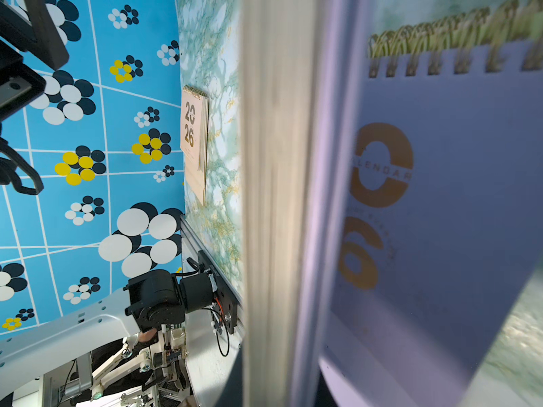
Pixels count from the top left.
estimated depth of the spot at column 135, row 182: 61.5 centimeters
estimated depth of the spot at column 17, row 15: 16.6 centimeters
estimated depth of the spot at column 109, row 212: 60.0 centimeters
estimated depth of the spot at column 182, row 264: 72.1 centimeters
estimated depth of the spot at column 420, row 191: 12.5 centimeters
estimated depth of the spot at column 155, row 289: 38.6 centimeters
